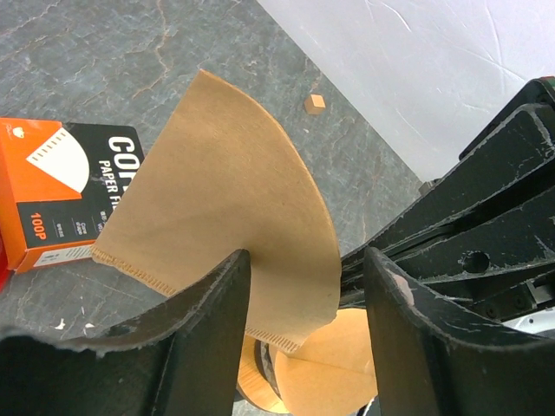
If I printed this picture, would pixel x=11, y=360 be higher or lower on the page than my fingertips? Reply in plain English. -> In the picture, pixel x=11, y=360 appears lower than the fingertips.
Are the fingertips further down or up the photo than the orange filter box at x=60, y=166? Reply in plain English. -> The fingertips are further down in the photo.
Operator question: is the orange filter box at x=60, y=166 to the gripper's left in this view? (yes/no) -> Yes.
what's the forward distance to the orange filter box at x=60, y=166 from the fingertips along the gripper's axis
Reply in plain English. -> Estimated 0.181 m.
